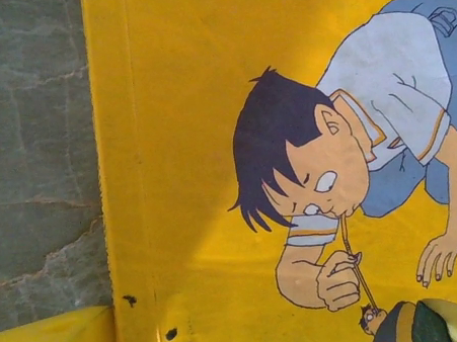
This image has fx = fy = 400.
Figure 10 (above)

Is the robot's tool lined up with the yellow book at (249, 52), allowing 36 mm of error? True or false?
false
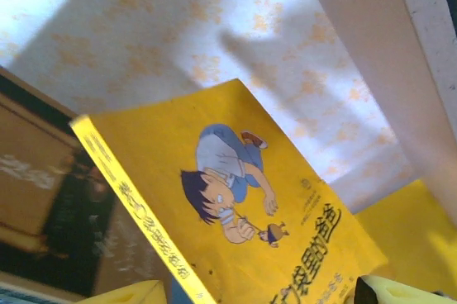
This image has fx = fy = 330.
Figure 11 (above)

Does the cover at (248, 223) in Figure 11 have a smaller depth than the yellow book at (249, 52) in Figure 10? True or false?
false
